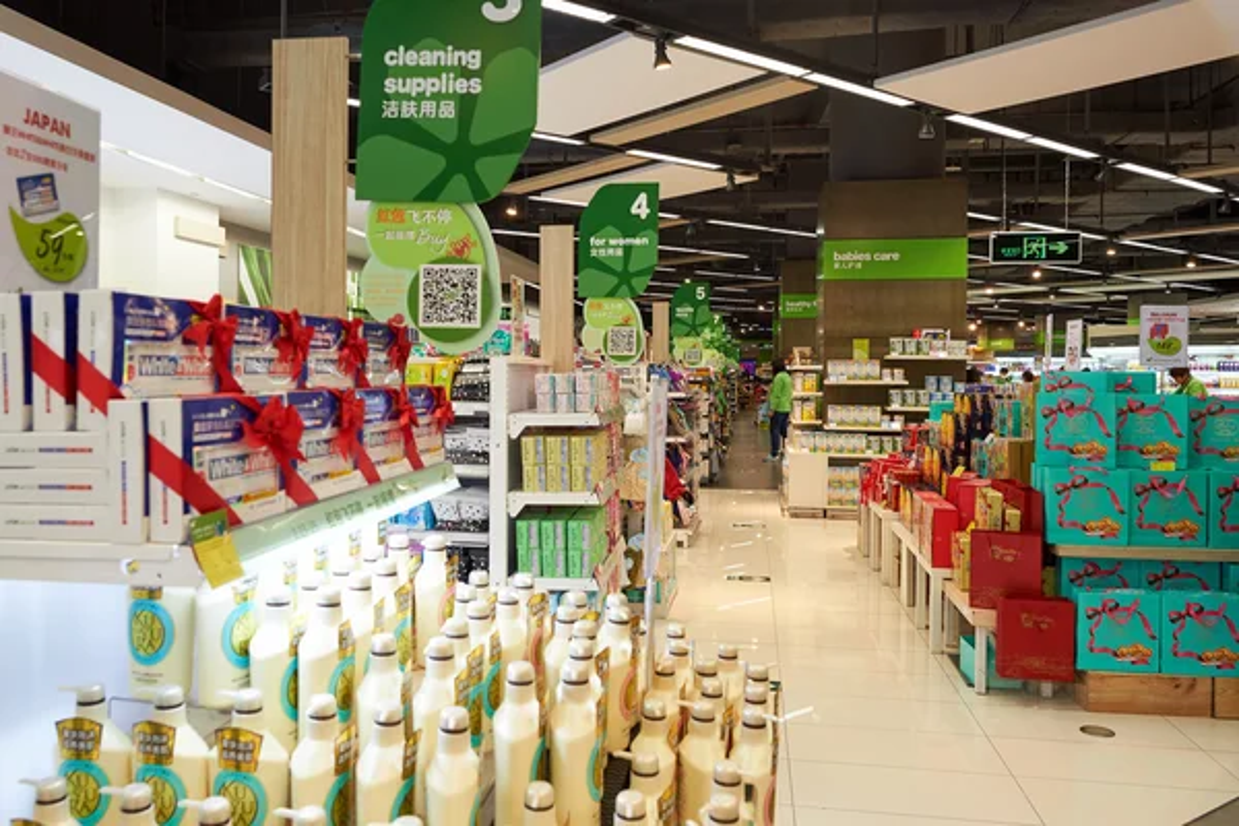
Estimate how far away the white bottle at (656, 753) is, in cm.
175.9
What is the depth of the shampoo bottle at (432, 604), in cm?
223.0
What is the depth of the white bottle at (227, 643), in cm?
167.3
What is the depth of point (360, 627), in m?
1.865
